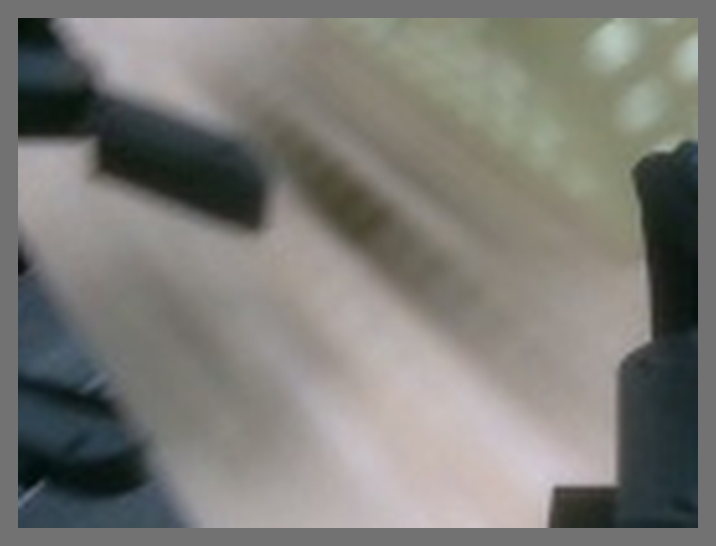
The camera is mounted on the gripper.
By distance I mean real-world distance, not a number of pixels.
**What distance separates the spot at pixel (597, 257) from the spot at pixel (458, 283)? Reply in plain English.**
~1.4 inches

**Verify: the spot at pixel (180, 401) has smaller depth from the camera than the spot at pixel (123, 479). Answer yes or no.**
no

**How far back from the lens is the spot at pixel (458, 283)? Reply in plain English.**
It's 10.6 inches away.

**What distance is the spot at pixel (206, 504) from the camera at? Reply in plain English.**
About 10.7 inches.

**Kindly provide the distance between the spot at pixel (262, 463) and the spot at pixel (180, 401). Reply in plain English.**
Somewhere around 1.5 inches.

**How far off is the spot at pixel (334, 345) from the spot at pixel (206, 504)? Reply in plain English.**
That's roughly 1.9 inches.

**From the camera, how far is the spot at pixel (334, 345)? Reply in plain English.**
Roughly 11.1 inches.

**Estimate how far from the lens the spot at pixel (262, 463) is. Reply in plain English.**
10.6 inches.

